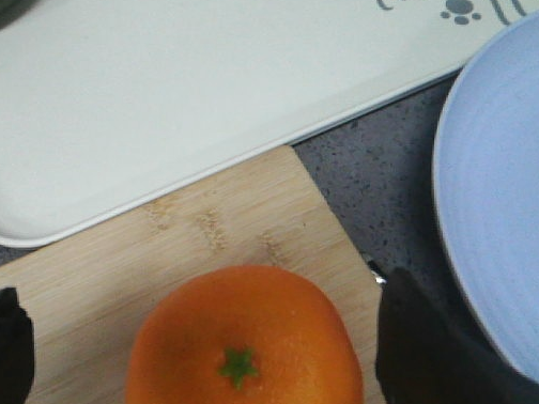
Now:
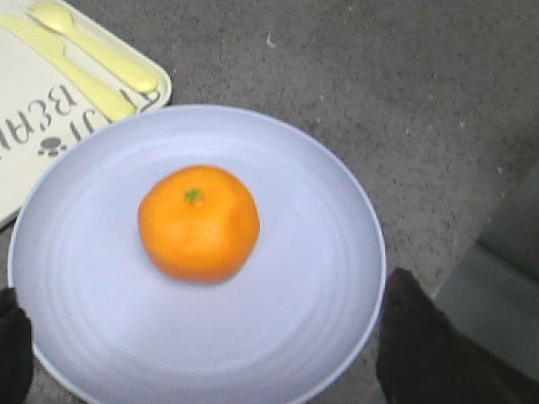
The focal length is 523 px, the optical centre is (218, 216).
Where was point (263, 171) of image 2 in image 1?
out of view
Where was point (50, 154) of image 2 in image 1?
[457, 20]
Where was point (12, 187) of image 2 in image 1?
[404, 52]
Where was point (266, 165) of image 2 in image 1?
out of view
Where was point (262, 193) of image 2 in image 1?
out of view
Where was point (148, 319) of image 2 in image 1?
out of view
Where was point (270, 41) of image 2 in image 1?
out of view
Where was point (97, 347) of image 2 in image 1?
[520, 312]
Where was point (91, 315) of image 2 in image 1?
[509, 262]
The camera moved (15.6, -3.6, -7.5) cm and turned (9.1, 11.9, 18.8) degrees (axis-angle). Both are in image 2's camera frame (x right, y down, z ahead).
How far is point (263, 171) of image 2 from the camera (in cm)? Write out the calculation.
In image 1: out of view, so can't triangulate
Depth by eye ≈ 37.4 cm
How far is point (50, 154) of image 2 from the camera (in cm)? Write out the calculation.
In image 1: (457, 20)
Lens distortion: small
Corrected for the turn = (457, 20) rotated by (-9.1, -11.9, -18.8) degrees = (275, 75)
Disparity in x = 275 − 50 = 225 px
Pixels from centre = 275 − 218 = 57 px
Depth = (focal length × move right − pixels from centre × move ahead) / disparity = (523 × 15.6 − 57 × (-7.5)) / 225 = (8158.8 − (-427.5)) / 225 = 8586.3 / 225 = 38.2 cm
